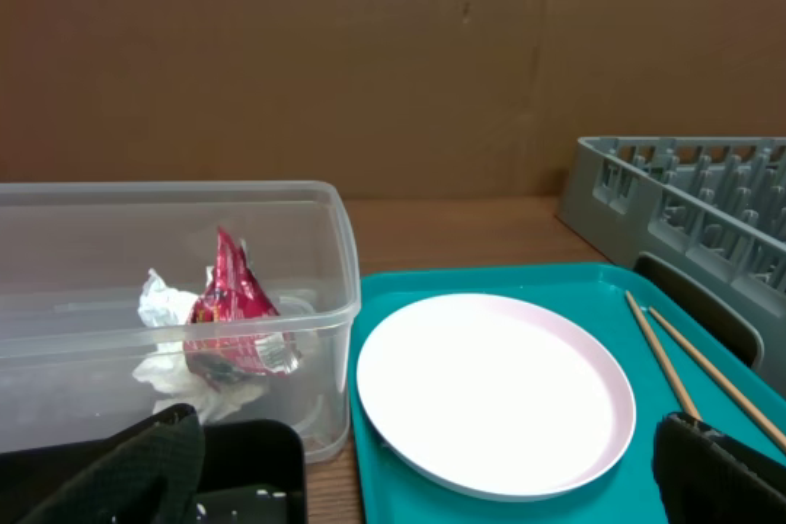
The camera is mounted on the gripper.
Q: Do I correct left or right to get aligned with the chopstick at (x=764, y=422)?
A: I'm going with right.
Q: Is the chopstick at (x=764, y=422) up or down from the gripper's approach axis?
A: Go down.
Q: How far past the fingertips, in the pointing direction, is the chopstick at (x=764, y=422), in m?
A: Estimated 0.174 meters.
